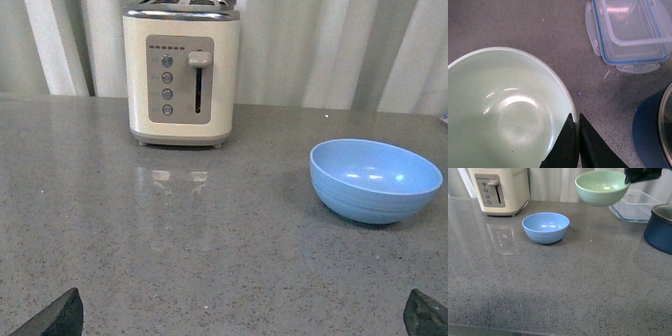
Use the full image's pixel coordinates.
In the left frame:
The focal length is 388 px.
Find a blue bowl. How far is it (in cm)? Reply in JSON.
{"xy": [376, 178], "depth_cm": 45.4}
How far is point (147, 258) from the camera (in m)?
0.345
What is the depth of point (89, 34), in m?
0.718
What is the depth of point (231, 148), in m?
0.579
